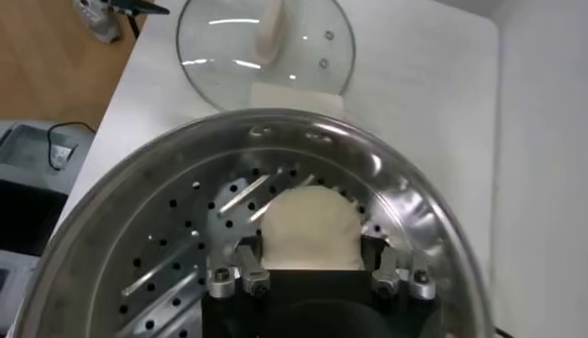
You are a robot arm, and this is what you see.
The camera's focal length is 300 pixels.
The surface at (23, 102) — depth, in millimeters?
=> approx. 1130 mm
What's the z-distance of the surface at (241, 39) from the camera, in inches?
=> approx. 18.7 in
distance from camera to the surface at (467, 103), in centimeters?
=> approx. 51.0 cm
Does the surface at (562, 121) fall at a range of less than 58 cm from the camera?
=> yep
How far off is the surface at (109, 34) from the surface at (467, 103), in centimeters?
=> approx. 132.9 cm
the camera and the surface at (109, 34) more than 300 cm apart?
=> nope
